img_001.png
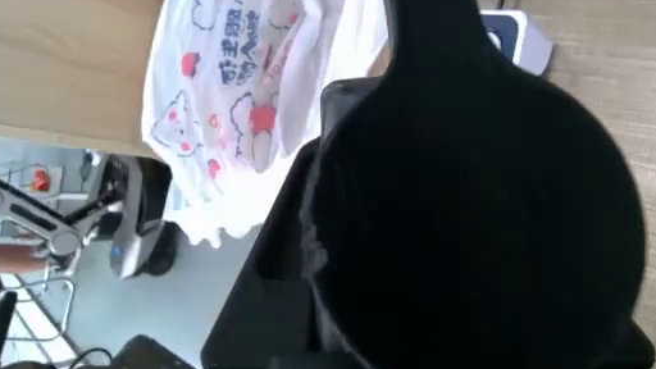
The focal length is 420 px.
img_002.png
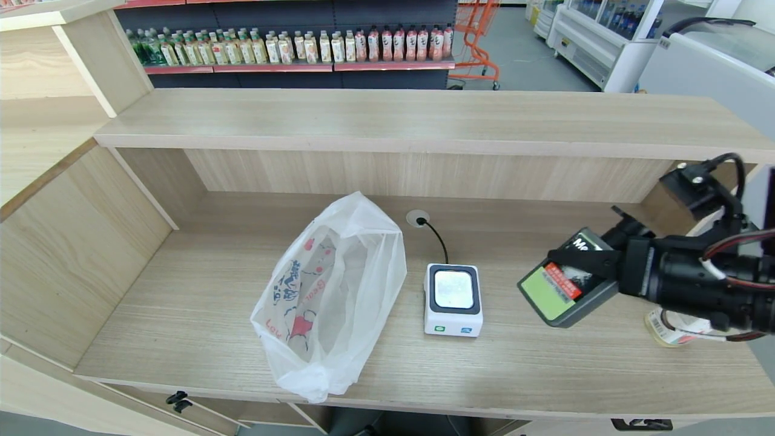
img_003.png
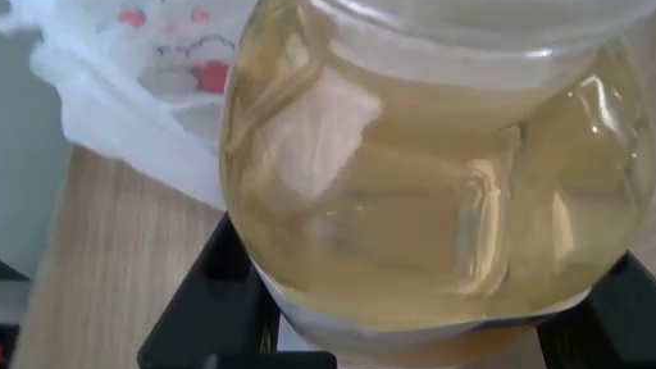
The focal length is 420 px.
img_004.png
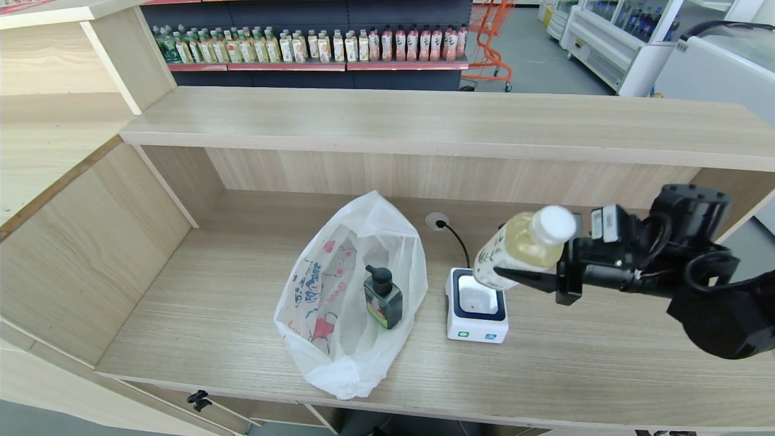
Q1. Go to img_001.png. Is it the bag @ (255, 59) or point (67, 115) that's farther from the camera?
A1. point (67, 115)

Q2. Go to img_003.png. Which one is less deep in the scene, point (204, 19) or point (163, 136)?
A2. point (163, 136)

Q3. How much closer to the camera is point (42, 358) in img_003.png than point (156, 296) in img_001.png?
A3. 1.787 metres

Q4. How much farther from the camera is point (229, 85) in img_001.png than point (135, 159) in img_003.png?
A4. 0.228 metres

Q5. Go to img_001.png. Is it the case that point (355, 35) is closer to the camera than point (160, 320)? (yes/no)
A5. yes

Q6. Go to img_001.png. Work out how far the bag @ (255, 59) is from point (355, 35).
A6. 0.172 metres

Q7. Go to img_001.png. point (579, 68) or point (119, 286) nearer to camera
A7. point (579, 68)

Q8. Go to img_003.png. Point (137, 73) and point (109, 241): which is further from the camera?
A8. point (137, 73)

